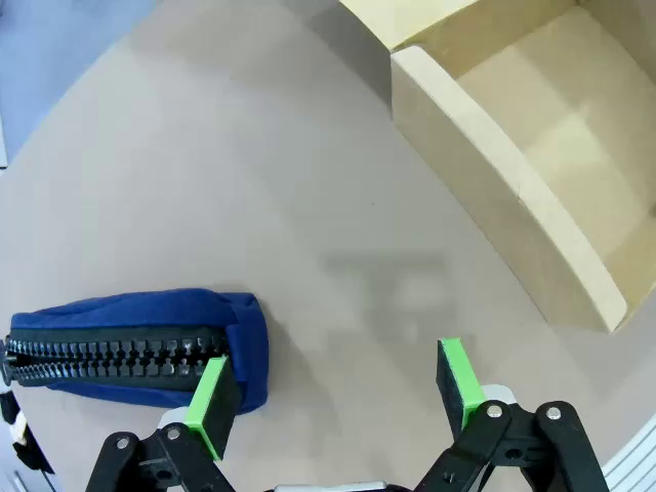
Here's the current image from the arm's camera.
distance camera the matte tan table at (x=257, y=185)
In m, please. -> The distance between the lens and the matte tan table at (x=257, y=185) is 0.267 meters.
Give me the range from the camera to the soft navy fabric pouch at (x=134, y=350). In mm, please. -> The z-distance from the camera to the soft navy fabric pouch at (x=134, y=350) is 163 millimeters.
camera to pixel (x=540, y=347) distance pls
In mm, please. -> Along the camera's viewing axis, pixel (x=540, y=347) is 224 millimeters out.
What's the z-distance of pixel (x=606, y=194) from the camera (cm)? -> From where the picture was taken, pixel (x=606, y=194) is about 22.7 centimeters away.
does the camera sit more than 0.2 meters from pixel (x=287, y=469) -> yes
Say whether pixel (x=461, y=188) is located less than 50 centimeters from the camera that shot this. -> yes
